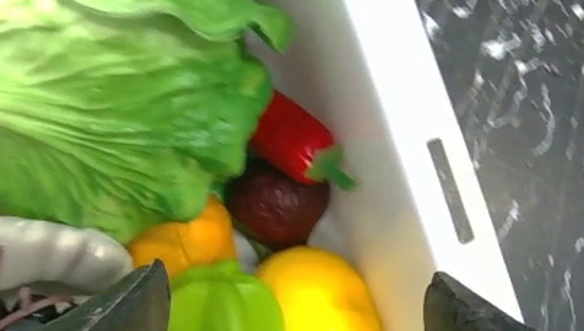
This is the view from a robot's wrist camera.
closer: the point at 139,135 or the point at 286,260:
point at 139,135
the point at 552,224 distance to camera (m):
0.36
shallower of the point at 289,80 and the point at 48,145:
point at 48,145
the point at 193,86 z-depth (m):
0.23
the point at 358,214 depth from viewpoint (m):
0.28
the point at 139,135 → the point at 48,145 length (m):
0.03
